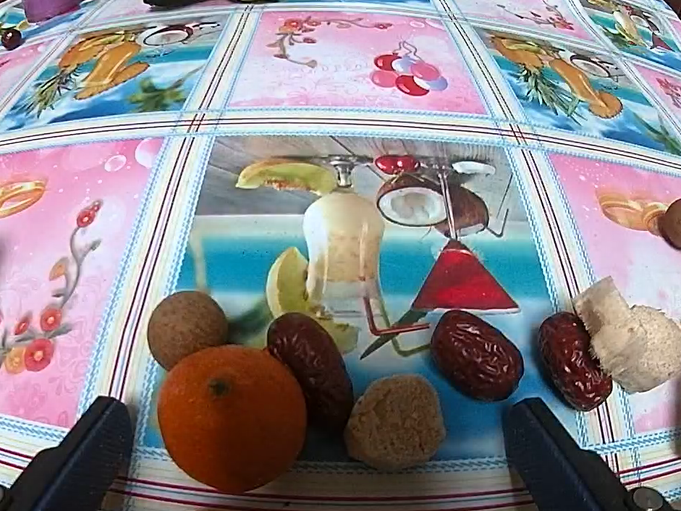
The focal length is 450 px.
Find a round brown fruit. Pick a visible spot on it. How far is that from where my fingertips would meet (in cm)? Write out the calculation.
Where the fingertips would meet: at (316, 394), depth: about 13.1 cm
Round brown fruit: at (186, 319), depth: about 10.8 cm
Ahead = object depth - fingertip depth = 10.8 - 13.1 = -2.3 cm
Right of the fingertips: about -3.2 cm
Down from the fingertips: about -2.4 cm
Straight-line distance = sqrt(ahead^2 + right^2 + down^2) = sqrt((-2.3)^2 + (-3.2)^2 + (-2.4)^2) = 4.6 cm
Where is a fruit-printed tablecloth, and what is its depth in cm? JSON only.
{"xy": [344, 76], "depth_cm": 20.9}
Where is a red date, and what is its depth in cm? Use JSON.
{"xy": [310, 365], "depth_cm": 10.6}
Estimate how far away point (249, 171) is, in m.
0.166
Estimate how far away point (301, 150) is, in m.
0.174
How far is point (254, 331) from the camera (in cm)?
12.8
